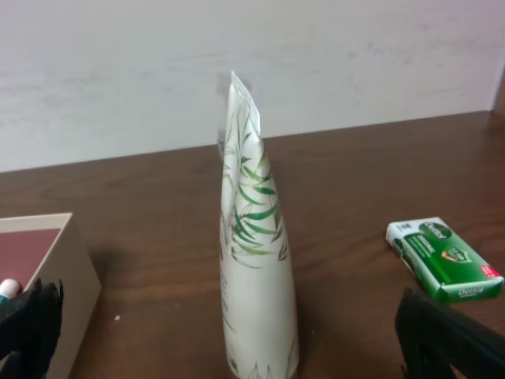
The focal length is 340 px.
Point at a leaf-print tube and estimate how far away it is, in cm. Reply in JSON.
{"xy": [257, 275], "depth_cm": 17.5}
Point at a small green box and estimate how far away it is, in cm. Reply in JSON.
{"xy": [456, 275], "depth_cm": 27.4}
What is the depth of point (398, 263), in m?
0.33
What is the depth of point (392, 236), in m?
0.33
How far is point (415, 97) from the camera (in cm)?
59.2
